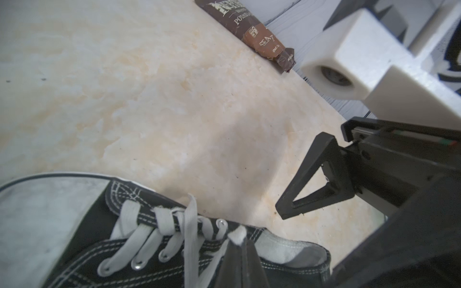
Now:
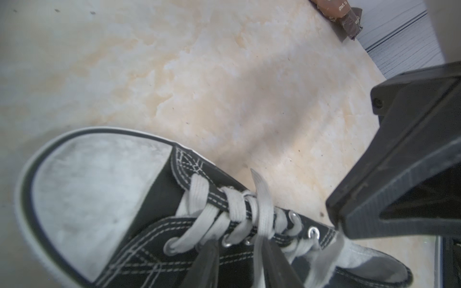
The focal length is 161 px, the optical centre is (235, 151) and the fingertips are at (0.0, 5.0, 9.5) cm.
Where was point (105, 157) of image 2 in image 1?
[40, 197]
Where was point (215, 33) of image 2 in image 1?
[162, 81]
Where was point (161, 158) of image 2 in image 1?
[96, 191]
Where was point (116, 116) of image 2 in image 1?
[62, 162]
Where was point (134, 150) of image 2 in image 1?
[70, 188]
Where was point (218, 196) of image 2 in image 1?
[148, 215]
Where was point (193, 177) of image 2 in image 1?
[125, 203]
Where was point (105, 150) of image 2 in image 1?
[41, 192]
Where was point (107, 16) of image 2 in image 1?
[58, 80]
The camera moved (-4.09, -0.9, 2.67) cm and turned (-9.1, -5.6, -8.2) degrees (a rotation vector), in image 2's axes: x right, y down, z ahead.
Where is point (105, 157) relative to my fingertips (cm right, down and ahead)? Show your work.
Same point in image 1: (40, 197)
Lens distortion: small
Without the rotation = (40, 197) rotated by (9.1, 5.6, 8.2) degrees = (75, 144)
Disparity in x = 75 - 105 = -30 px
Pixels from centre = 75 - 235 = -160 px
Depth = (focal length * move right - pixels from centre * move ahead) / disparity = (161 * (-4.09) - (-160) * 2.67) / (-30) = (-658.49 - (-427.2)) / (-30) = -231.29 / (-30) = 7.7 cm
Right of the camera = (x - centre x) * depth / focal length = (105 - 235) * 7.7 / 161 = -6.2 cm
Down from the camera = (y - centre y) * depth / focal length = (157 - 151) * 7.7 / 161 = 0.3 cm
Offset = (right, down, depth) - fingertips = (-6.2, 0.3, 7.7) - (0.0, 5.0, 9.5) = (-6.2, -4.7, -1.8) cm
Between the fingers? no
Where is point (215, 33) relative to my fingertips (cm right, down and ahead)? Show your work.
Same point in image 1: (162, 81)
Lens distortion: small
Without the rotation = (162, 81) rotated by (9.1, 5.6, 8.2) degrees = (188, 42)
Disparity in x = 188 - 215 = -27 px
Pixels from centre = 188 - 235 = -47 px
Depth = (focal length * move right - pixels from centre * move ahead) / disparity = (161 * (-4.09) - (-47) * 2.67) / (-27) = (-658.49 - (-125.49)) / (-27) = -533 / (-27) = 19.7 cm
Right of the camera: about -2.4 cm
Down from the camera: about -13.6 cm
Offset = (right, down, depth) - fingertips = (-2.4, -13.6, 19.7) - (0.0, 5.0, 9.5) = (-2.4, -18.6, 10.2) cm
Between the fingers? no
